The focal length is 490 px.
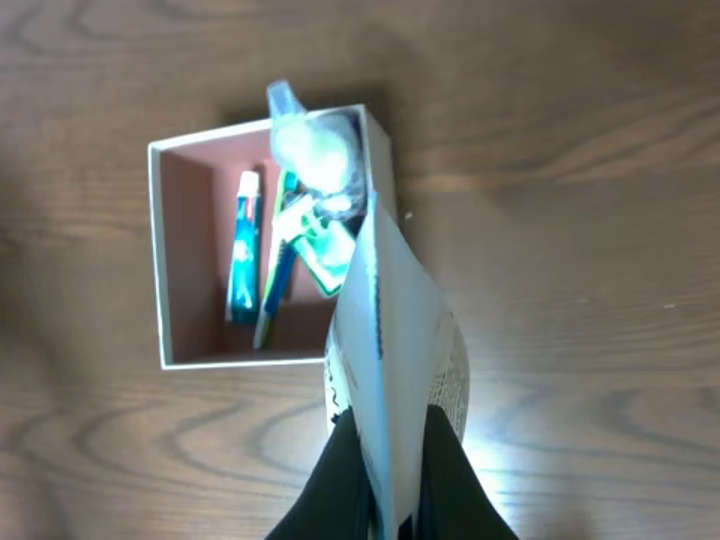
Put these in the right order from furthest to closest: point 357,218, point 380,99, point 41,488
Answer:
point 41,488 > point 380,99 > point 357,218

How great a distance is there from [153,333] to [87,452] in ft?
0.506

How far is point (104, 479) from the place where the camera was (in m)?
0.540

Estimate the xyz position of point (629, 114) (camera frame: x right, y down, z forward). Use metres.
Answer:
(0.228, -0.131, 0.393)

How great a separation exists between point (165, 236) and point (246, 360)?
133 millimetres

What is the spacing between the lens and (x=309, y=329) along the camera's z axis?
0.470 m

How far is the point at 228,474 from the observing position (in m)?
0.496

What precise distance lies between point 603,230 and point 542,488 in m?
0.228

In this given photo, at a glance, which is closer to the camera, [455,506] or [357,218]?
[455,506]

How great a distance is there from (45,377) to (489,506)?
2.058ft

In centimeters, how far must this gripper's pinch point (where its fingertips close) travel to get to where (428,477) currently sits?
2.6

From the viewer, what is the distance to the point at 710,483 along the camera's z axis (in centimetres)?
37.0

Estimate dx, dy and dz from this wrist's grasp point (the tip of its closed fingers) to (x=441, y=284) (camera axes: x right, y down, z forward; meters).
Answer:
(0.068, -0.022, 0.343)

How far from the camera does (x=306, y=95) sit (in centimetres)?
47.9

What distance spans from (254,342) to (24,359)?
0.293 metres

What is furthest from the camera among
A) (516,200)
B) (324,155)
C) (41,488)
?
(41,488)

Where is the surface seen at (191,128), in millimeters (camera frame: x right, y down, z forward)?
(-174, -147, 516)

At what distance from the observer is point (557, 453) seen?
40.5cm

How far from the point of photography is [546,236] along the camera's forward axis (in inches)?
16.20

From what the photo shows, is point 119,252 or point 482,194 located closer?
point 482,194

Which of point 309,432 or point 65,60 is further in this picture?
point 65,60

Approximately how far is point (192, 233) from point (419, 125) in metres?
0.235

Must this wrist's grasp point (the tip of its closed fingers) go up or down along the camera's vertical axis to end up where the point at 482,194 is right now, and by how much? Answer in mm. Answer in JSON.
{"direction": "up", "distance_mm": 102}

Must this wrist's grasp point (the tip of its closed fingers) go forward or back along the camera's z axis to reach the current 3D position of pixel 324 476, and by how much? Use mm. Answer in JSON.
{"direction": "back", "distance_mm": 26}

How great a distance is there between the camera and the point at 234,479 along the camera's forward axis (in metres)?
0.495

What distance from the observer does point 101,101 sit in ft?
1.801

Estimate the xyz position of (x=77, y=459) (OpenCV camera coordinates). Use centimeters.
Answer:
(-30.6, 20.7, 55.0)
